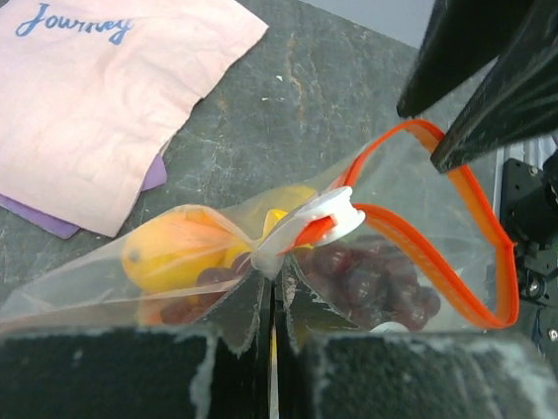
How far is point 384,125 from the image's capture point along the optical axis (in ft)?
1.708

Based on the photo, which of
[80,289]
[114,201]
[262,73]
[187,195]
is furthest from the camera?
[262,73]

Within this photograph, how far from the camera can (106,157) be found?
0.406m

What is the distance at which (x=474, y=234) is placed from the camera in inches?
17.94

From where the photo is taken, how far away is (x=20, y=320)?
1.075 ft

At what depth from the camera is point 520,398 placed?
30 millimetres

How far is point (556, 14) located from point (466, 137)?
0.172 ft

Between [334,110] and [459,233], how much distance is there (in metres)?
0.221

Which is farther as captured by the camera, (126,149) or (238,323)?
(126,149)

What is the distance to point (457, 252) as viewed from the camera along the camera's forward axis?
17.43 inches

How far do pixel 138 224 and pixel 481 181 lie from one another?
43.1 cm

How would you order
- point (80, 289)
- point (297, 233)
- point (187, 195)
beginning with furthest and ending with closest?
point (187, 195) → point (80, 289) → point (297, 233)

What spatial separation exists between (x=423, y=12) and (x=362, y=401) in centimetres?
68.2

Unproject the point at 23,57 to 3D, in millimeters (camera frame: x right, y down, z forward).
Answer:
(-287, -170, 427)

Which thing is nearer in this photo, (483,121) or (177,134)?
(483,121)

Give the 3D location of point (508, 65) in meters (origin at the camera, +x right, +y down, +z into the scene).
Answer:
(0.084, -0.053, 0.139)

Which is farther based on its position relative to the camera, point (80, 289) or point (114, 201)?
point (114, 201)

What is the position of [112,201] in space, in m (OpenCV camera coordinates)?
(-0.169, -0.008, 0.390)

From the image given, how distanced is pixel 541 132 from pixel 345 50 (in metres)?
0.463

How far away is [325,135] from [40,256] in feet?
1.125

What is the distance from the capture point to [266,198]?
425 mm

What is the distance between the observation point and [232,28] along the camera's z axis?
0.539 m

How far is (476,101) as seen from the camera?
0.154m
